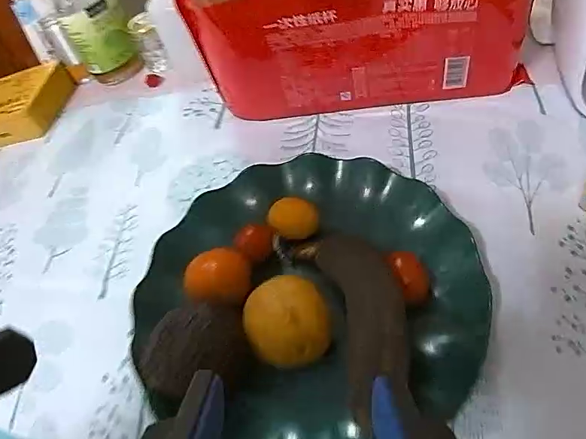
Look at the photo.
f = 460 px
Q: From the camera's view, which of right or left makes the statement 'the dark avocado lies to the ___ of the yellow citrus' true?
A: left
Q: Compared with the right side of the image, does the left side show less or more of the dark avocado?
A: more
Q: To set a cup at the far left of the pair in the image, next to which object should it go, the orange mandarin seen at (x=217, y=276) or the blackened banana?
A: the orange mandarin
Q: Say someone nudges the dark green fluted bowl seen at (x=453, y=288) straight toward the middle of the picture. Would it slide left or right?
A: left
